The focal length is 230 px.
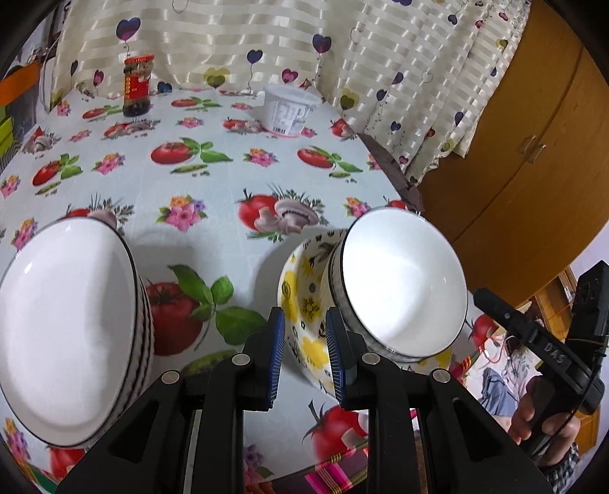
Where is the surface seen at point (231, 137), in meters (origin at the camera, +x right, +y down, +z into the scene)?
(-0.126, -0.209, 0.364)

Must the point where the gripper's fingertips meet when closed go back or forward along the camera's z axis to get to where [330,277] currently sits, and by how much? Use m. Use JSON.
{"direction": "forward", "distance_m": 0.027}

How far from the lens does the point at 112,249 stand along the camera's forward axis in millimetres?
129

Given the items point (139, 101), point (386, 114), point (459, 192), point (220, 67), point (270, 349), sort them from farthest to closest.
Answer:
point (459, 192), point (386, 114), point (220, 67), point (139, 101), point (270, 349)

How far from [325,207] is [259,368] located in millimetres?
271

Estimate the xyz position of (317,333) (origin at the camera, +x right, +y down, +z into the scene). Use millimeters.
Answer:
(13, 68, 196)

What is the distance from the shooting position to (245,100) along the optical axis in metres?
0.507

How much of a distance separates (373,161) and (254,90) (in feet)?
1.365

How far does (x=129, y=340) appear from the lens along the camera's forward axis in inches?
3.67

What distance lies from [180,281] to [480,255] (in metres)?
1.032

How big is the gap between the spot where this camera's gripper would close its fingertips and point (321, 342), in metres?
0.076

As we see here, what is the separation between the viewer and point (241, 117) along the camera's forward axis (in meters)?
0.426

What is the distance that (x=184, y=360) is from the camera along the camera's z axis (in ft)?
0.505

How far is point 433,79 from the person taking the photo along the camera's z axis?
0.574 metres

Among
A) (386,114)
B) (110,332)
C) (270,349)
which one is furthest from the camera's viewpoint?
(386,114)

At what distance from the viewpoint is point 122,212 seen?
20.6 centimetres

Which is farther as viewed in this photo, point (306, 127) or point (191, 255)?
point (306, 127)

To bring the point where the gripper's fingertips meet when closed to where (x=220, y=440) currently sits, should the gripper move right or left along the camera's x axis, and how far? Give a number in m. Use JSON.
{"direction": "left", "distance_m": 0.021}

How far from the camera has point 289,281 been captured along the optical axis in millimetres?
182

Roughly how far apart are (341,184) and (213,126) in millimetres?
266

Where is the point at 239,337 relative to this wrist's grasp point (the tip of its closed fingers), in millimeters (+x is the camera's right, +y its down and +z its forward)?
(-53, 34, 52)

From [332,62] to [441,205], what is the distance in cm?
75.3

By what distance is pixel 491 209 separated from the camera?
69.6 cm

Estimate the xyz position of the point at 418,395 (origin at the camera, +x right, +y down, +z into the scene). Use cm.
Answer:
(4.0, 4.8, 6.3)

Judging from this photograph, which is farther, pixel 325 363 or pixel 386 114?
pixel 386 114

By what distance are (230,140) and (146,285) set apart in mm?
289

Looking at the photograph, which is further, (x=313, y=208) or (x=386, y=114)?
(x=386, y=114)
